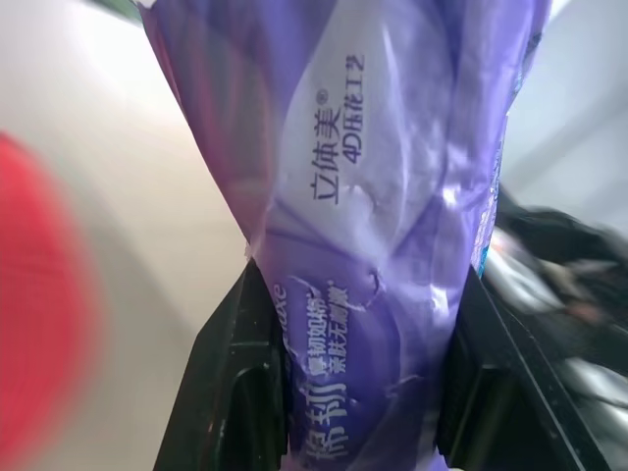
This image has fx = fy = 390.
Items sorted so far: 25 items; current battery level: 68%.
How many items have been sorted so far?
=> A total of 25 items have been sorted so far.
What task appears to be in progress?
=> Picking up a plastic package
Find the distance between the packet @ (x=392, y=196) and the camera. Roughly is fine.
=> 0.06 m
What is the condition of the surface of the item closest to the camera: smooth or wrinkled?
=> Its surface is wrinkled.
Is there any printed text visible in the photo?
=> Yes, printed text is visible.
How far is the spot at (x=291, y=392) to the packet @ (x=392, y=196)? Roughly is fine.
=> 0.04 m
